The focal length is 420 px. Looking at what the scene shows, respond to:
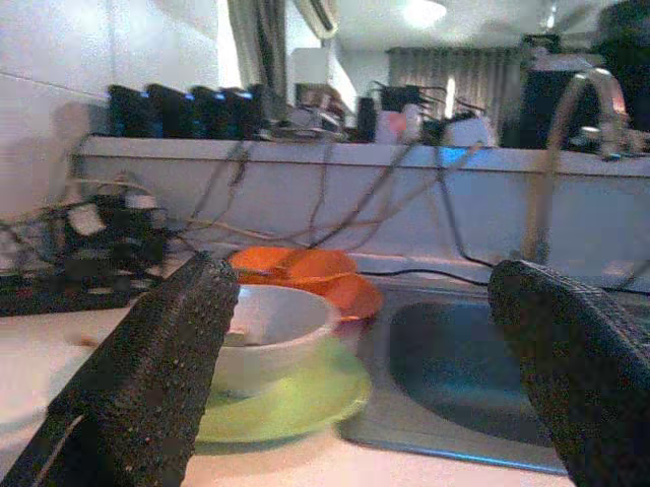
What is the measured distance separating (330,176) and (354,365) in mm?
401

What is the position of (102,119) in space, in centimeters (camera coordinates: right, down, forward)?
(-49.4, -26.9, 89.1)

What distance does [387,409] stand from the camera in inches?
13.67

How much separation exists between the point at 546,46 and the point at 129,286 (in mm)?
896

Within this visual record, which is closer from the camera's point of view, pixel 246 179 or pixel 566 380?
pixel 566 380

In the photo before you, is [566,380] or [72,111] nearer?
[566,380]

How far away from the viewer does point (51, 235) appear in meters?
0.75

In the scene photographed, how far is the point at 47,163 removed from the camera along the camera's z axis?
0.77m

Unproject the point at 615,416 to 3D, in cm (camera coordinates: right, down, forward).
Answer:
(4.3, 2.6, 6.1)

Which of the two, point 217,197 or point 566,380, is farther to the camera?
point 217,197

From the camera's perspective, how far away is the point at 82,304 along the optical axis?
1.784ft

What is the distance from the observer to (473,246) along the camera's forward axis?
700 millimetres

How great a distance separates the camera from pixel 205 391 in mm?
84

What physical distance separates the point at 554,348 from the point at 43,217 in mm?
852

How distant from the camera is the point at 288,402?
13.23 inches

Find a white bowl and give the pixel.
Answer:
(267, 345)

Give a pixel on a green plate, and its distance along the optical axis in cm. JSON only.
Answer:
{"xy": [296, 401], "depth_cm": 33.8}

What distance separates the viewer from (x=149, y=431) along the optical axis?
0.06 metres

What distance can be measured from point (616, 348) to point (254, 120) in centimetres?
78.2
